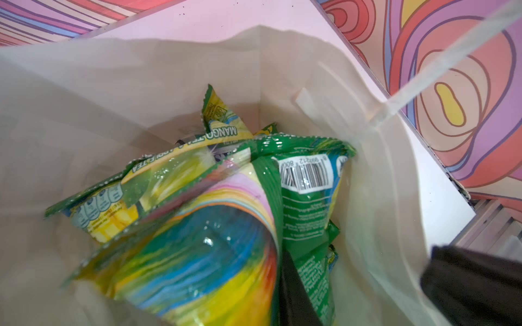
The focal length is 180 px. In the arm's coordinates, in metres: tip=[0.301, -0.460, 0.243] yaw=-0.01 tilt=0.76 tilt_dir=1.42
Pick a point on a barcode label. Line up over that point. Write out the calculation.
Barcode label: pixel (307, 172)
Where the gripper would land: (261, 265)
Gap right in the picture ≈ 0.028 m
Gap up in the picture ≈ 0.045 m
Picture right, in the arm's axes = (cos(yaw), sin(yaw)) = (cos(-0.01), sin(-0.01)) = (1.000, -0.010)
Picture up, in the arm's axes = (-sin(yaw), cos(yaw)) = (0.010, 1.000)
Move = gap right × picture right + gap up × picture up = 0.028 × (1.000, -0.010) + 0.045 × (0.010, 1.000) = (0.028, 0.045) m
New position = tip + move = (0.301, -0.460) + (0.028, 0.045) = (0.329, -0.415) m
Length of the move = √(0.028² + 0.045²) = 0.053 m
Lined up to begin with (within 0.02 m)? 0.053 ≥ 0.02, so no
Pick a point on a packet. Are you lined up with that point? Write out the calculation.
Packet: pixel (118, 200)
Where the gripper would land: (261, 265)
Gap right in the picture ≈ -0.083 m
Gap up in the picture ≈ 0.031 m
Picture right, in the arm's axes = (cos(yaw), sin(yaw)) = (cos(-0.01), sin(-0.01)) = (1.000, -0.010)
Picture up, in the arm's axes = (-sin(yaw), cos(yaw)) = (0.010, 1.000)
Move = gap right × picture right + gap up × picture up = -0.083 × (1.000, -0.010) + 0.031 × (0.010, 1.000) = (-0.083, 0.032) m
New position = tip + move = (0.301, -0.460) + (-0.083, 0.032) = (0.218, -0.428) m
Length of the move = √((-0.083)² + 0.032²) = 0.089 m
Lined up (within 0.02 m)? 0.089 ≥ 0.02, so no
